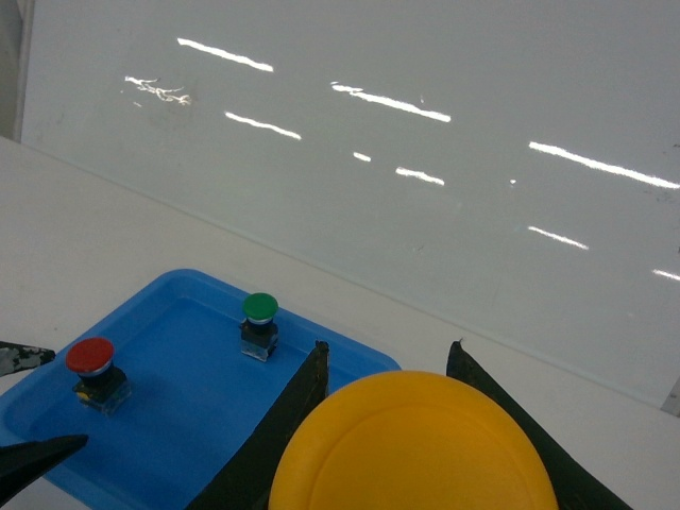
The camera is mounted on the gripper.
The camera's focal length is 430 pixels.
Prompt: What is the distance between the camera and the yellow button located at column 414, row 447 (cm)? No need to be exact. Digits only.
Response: 6

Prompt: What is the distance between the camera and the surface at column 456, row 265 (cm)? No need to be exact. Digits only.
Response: 59

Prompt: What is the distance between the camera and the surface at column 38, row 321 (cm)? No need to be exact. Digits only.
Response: 48

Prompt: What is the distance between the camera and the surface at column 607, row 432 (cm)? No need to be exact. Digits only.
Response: 49

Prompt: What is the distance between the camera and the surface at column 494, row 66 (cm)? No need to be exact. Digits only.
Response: 52

